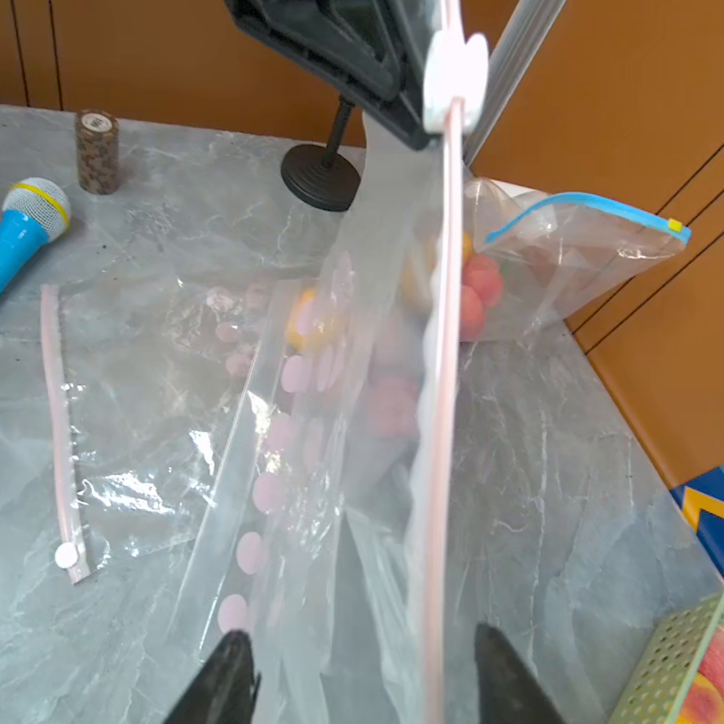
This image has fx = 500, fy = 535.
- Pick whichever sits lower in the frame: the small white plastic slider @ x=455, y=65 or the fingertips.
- the fingertips
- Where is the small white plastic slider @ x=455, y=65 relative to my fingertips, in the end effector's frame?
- right: 1.6 cm / up: 9.4 cm / forward: 4.2 cm
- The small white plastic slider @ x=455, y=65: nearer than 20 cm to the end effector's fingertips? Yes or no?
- yes
